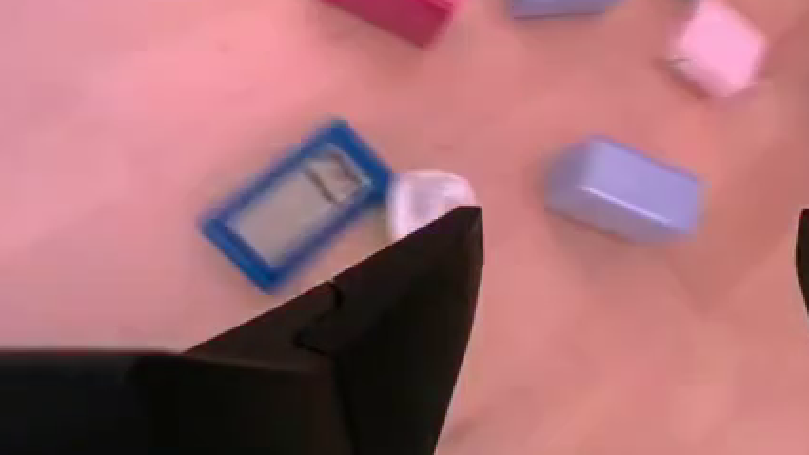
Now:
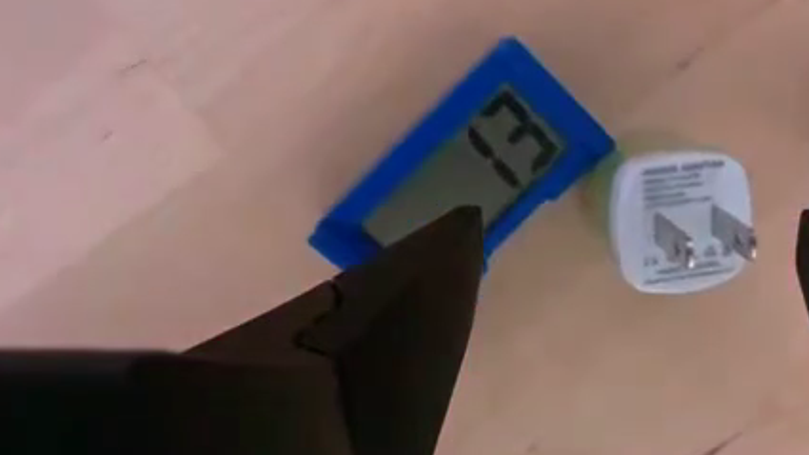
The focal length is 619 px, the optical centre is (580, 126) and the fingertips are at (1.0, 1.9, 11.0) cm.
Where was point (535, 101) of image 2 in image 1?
[351, 154]
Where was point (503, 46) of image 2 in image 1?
[332, 121]
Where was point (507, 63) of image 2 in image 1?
[334, 130]
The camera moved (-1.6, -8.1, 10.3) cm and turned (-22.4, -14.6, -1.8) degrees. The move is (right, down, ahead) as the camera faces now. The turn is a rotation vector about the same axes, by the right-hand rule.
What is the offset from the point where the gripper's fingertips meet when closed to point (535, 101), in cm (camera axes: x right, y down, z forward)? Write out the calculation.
In image 1: (351, 154)
Lens distortion: small
Corrected for the turn = (351, 154) rotated by (22.4, 14.6, 1.8) degrees = (515, -97)
Shift in y = -97 - 101 = -198 px
Pixels from centre = -97 - 126 = -223 px
Depth = (focal length × move down - pixels from centre × move ahead) / shift = (619 × (-8.1) - (-223) × 10.3) / (-198) = (-5013.9 - (-2296.9)) / (-198) = -2717 / (-198) = 13.7 cm
Right of the camera = (x - centre x) × depth / focal length = (535 - 580) × 13.7 / 619 = -1.0 cm
Down from the camera = (y - centre y) × depth / focal length = (101 - 126) × 13.7 / 619 = -0.6 cm
Offset = (right, down, depth) - fingertips = (-1.0, -0.6, 13.7) - (1.0, 1.9, 11.0) = (-2.0, -2.5, 2.7) cm
Would closing now pinch that exact spot? no
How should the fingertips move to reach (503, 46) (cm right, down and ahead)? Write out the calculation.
In image 1: (332, 121)
Lens distortion: small
Corrected for the turn = (332, 121) rotated by (22.4, 14.6, 1.8) degrees = (495, -133)
Shift in y = -133 - 46 = -179 px
Pixels from centre = -133 - 126 = -259 px
Depth = (focal length × move down - pixels from centre × move ahead) / shift = (619 × (-8.1) - (-259) × 10.3) / (-179) = (-5013.9 - (-2667.7)) / (-179) = -2346.2 / (-179) = 13.1 cm
Right of the camera = (x - centre x) × depth / focal length = (503 - 580) × 13.1 / 619 = -1.6 cm
Down from the camera = (y - centre y) × depth / focal length = (46 - 126) × 13.1 / 619 = -1.7 cm
Offset = (right, down, depth) - fingertips = (-1.6, -1.7, 13.1) - (1.0, 1.9, 11.0) = (-2.6, -3.6, 2.1) cm
Would closing now pinch that exact spot? no
